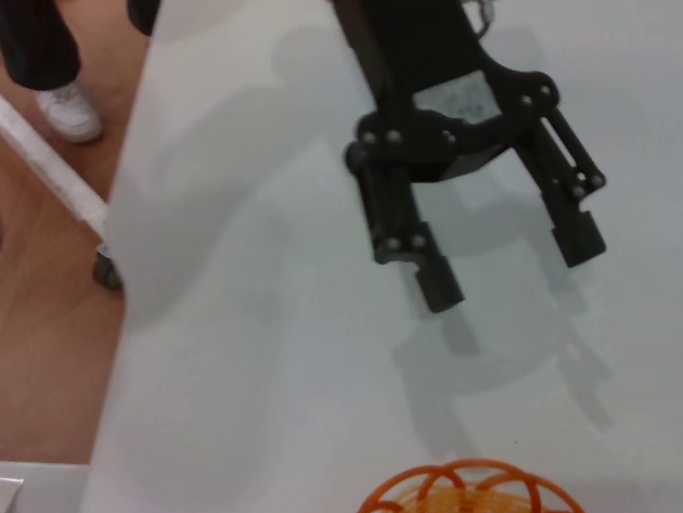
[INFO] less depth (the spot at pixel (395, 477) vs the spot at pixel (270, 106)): the spot at pixel (395, 477)
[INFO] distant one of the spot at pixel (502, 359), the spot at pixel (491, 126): the spot at pixel (502, 359)
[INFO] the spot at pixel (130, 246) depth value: 375 millimeters
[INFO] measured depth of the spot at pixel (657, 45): 467 millimeters
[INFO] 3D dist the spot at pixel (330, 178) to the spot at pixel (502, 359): 150 millimeters
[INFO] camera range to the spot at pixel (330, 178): 402 millimeters
